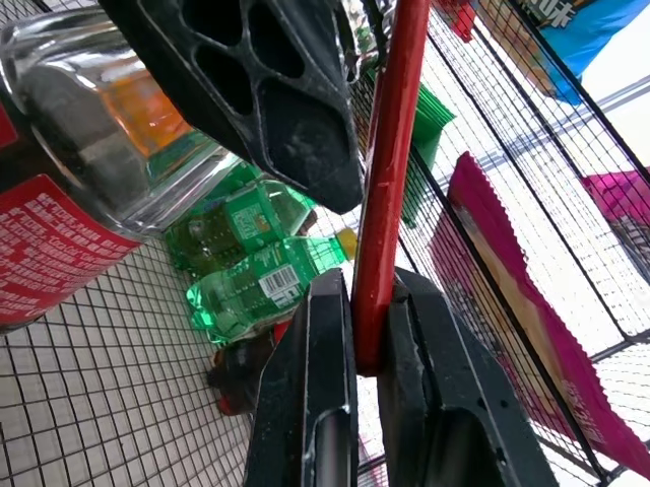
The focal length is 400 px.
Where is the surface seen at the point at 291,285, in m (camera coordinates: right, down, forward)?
(-0.025, 0.038, 0.352)

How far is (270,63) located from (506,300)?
19.6cm

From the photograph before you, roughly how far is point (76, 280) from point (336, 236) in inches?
10.77

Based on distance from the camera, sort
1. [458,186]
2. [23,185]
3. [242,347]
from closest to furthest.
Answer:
[23,185] < [458,186] < [242,347]

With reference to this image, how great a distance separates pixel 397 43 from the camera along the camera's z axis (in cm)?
7.7

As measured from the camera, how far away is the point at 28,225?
0.091 meters

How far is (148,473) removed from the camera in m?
0.217

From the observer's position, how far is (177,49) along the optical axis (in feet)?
0.201

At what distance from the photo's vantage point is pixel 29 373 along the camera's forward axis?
0.176m

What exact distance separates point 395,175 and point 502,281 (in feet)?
0.528

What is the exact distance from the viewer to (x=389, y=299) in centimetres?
8.0

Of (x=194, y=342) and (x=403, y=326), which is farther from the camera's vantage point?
(x=194, y=342)

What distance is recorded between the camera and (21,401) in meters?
0.167

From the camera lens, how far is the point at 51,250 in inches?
3.86

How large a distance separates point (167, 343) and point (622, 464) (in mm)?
280

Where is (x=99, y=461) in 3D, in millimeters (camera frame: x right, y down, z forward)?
(-106, 105, 189)

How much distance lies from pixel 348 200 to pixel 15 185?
7.2cm

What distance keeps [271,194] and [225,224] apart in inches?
2.03

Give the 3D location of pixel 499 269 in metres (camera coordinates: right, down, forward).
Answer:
(0.094, 0.015, 0.211)

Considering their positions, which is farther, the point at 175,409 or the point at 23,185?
the point at 175,409

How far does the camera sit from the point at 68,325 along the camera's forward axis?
0.696 ft

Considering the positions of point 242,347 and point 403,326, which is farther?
point 242,347

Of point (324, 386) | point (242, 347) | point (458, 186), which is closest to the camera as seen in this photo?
point (324, 386)
